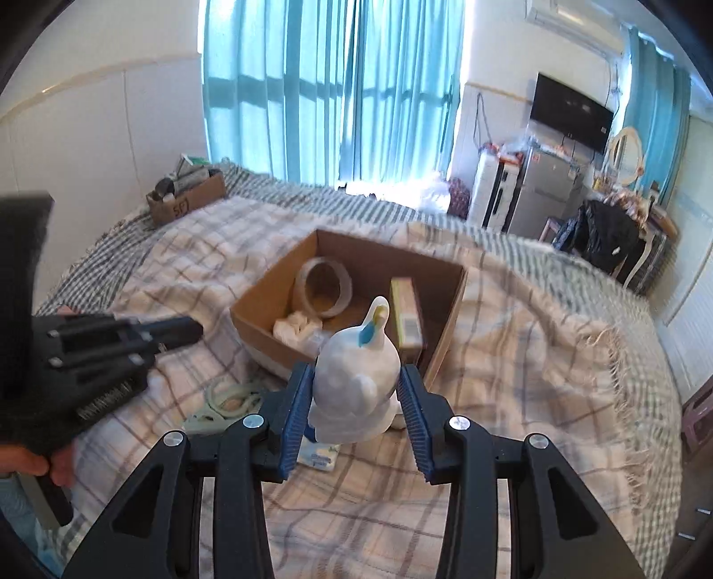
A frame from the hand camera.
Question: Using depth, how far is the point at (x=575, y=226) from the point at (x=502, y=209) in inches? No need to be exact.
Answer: approximately 29 in

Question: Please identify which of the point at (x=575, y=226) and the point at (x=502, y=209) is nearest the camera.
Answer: the point at (x=575, y=226)

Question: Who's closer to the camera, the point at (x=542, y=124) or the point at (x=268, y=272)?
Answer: the point at (x=268, y=272)

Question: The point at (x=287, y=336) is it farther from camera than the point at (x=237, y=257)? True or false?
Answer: false

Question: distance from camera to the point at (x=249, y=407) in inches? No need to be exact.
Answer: approximately 12 in

